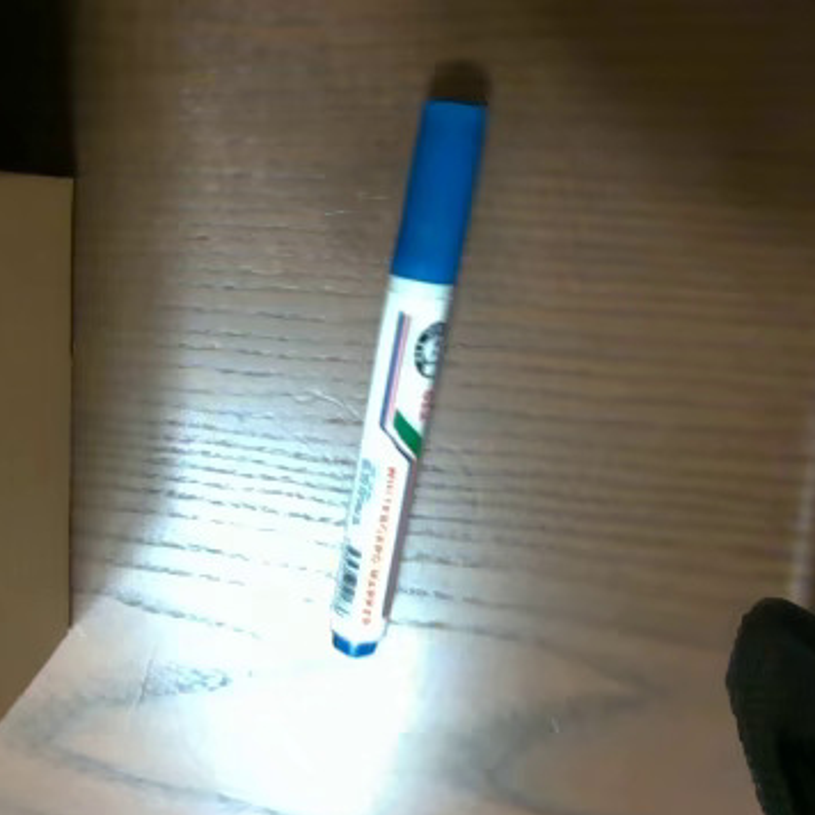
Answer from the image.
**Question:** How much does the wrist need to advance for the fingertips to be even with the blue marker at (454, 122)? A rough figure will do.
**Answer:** The blue marker: 0.10 metres.

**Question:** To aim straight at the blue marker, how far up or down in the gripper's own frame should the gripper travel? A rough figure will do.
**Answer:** Offset is 0.06 metres up.

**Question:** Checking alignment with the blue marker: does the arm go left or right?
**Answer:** Right!

